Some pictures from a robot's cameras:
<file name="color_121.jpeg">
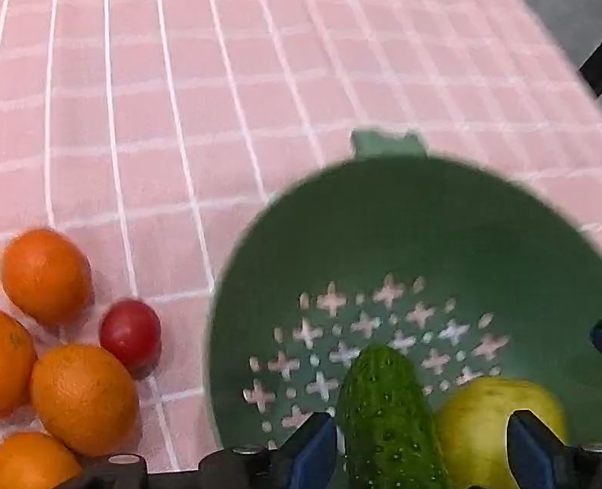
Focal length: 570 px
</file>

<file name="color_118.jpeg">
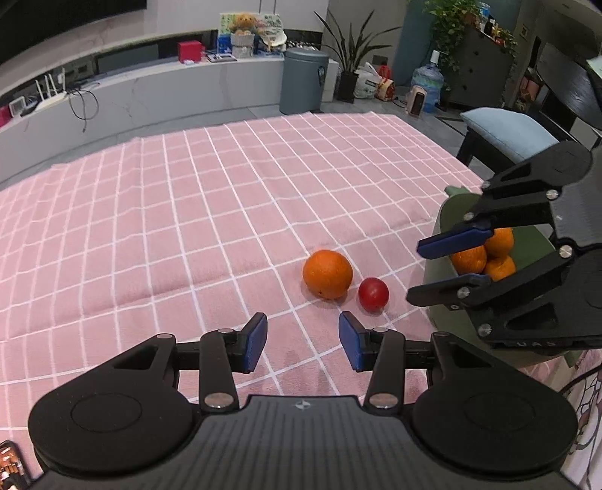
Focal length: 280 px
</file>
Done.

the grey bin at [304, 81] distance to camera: 132.3 cm
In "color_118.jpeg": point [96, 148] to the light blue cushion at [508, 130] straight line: 173.3 cm
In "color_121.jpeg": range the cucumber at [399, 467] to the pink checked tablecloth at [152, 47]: 29.3 cm
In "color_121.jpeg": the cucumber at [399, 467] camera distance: 17.4 cm
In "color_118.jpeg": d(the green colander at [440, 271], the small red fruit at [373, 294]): 6.3 cm
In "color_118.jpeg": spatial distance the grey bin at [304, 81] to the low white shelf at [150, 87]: 83.2 cm
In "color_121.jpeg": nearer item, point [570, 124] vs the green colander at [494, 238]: the green colander at [494, 238]
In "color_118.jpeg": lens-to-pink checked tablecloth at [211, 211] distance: 30.9 cm
